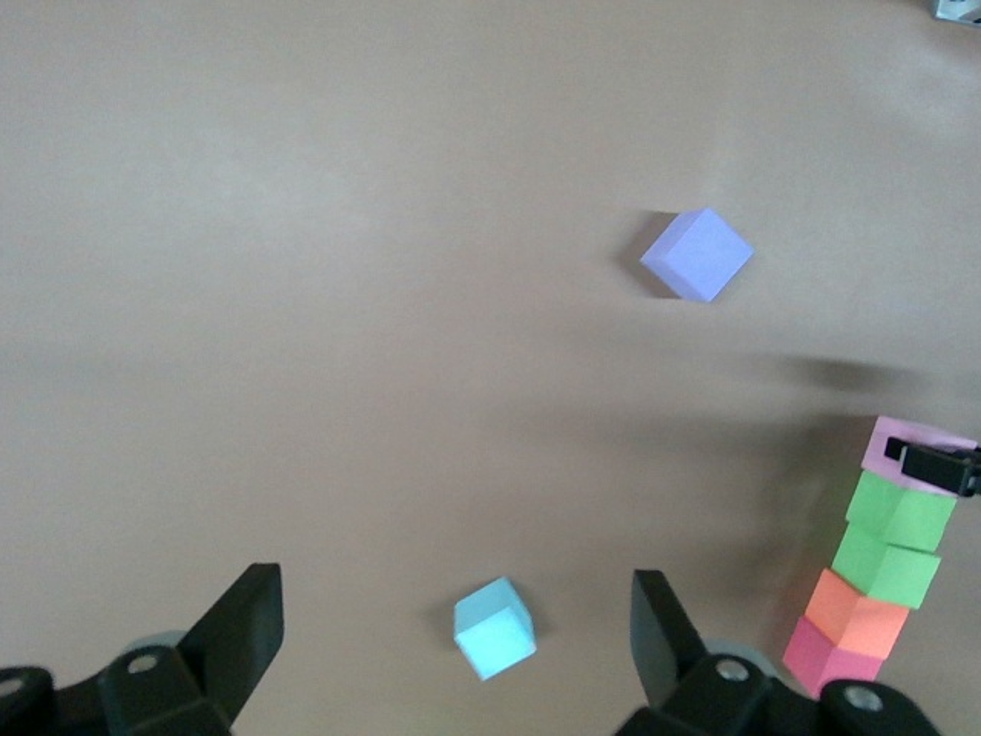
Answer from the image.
<question>How far off are the gripper fingertips from the purple cube at (696, 256)?
[a] 86.7 centimeters
[b] 22.1 centimeters
[c] 43.8 centimeters</question>
<answer>c</answer>
